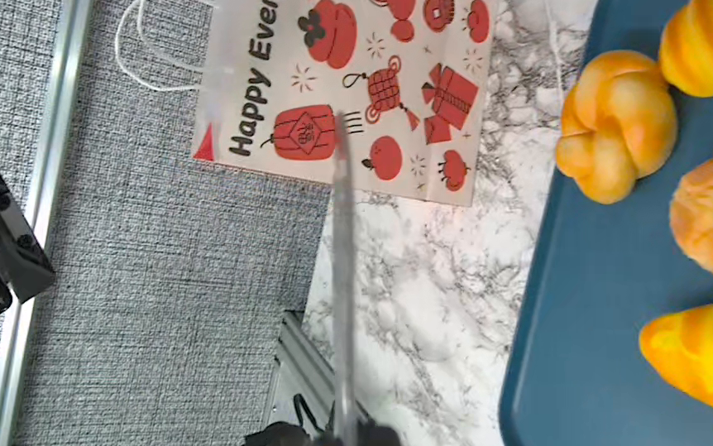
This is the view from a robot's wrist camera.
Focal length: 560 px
How far away does the spot at column 219, row 347 sit from the point where this was shot?
A) 415 mm
B) 1960 mm
C) 4262 mm
D) 902 mm
D

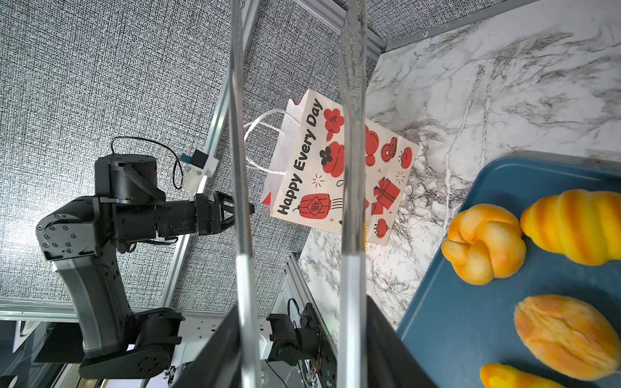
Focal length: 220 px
How far away does the spot at column 306, row 125 sit from the point where this was shot?
A) 223 mm
B) 352 mm
B

